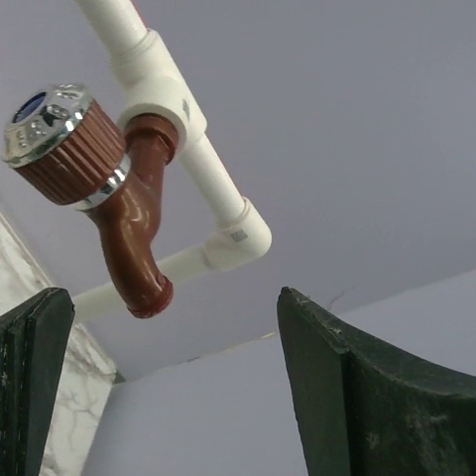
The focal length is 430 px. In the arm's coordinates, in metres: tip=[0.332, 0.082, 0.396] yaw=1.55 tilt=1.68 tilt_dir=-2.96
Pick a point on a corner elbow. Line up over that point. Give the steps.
Corner elbow: pixel (239, 238)
Where the gripper would land: left of the image
Error right in the image ≈ 0.089 m
Error up in the image ≈ 0.140 m
Image right, in the arm's axes = (cos(yaw), sin(yaw)) = (cos(1.55), sin(1.55)) = (0.021, 1.000)
Image up, in the arm's axes = (-sin(yaw), cos(yaw)) = (-1.000, 0.021)
Move = error right × image right + error up × image up = 0.089 × (0.021, 1.000) + 0.140 × (-1.000, 0.021) = (-0.138, 0.092) m
Goal = tip + move = (0.332, 0.082) + (-0.138, 0.092) = (0.194, 0.174) m
Length of the move = √((-0.138)² + 0.092²) = 0.166 m
Lined up to begin with (within 0.02 m)? 0.166 ≥ 0.02, so no
